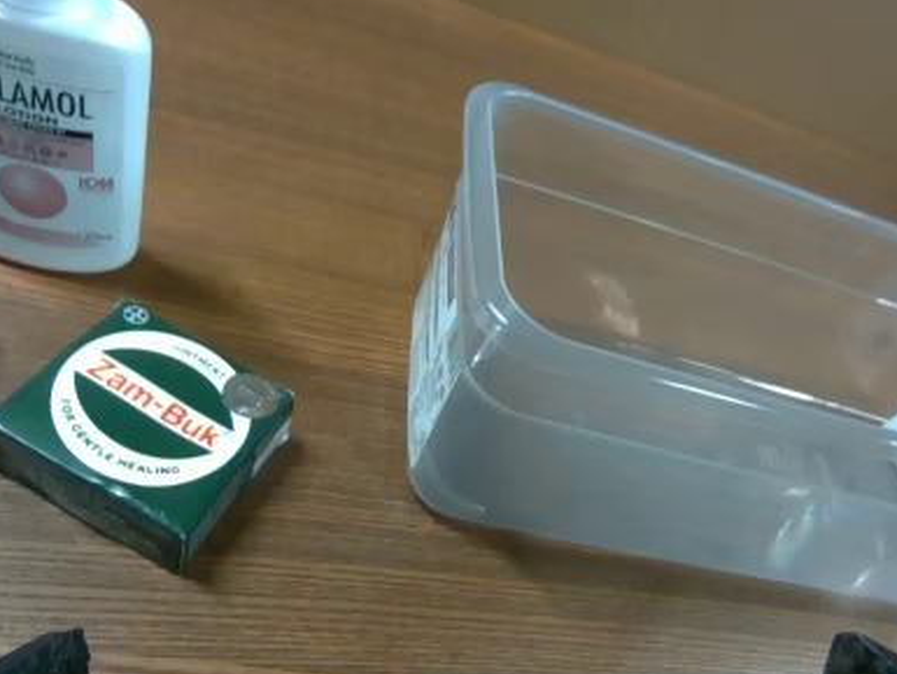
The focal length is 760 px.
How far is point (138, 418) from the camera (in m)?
0.22
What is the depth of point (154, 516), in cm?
20.5
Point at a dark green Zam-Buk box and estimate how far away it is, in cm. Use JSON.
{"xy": [140, 432], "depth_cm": 21.6}
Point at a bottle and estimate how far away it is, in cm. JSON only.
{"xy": [36, 47], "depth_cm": 20.7}
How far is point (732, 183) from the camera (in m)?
0.29
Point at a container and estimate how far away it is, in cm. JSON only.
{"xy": [683, 327], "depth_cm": 36.0}
